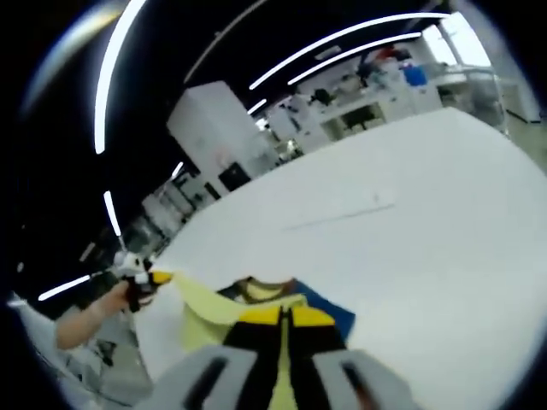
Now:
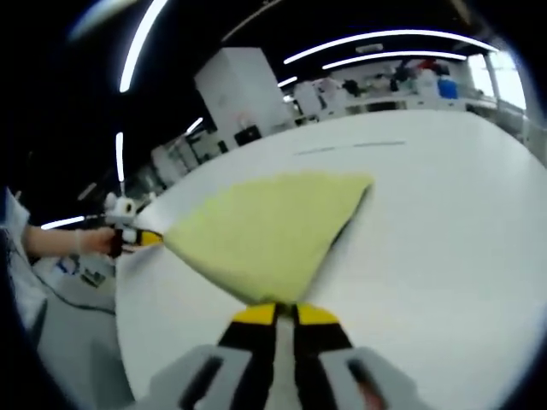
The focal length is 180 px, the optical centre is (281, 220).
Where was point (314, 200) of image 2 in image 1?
hidden
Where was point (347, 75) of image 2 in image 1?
[314, 84]
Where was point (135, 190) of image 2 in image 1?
[134, 241]
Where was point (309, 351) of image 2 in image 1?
on the gripper
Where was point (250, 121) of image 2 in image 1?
[231, 159]
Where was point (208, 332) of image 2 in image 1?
out of view
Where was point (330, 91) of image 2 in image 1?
[301, 110]
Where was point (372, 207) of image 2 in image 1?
[361, 337]
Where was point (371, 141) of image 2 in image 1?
[359, 206]
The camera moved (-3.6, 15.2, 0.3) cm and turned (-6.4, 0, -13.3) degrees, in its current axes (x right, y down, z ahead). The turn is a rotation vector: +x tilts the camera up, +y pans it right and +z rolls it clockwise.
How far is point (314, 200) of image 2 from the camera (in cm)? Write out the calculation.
Match in image 1: hidden, so can't triangulate
Estimated depth ~ 20.9 cm
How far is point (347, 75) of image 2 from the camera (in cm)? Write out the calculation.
Match in image 1: (314, 84)
Lens distortion: too large to triangulate
Estimated depth ~ 413.8 cm
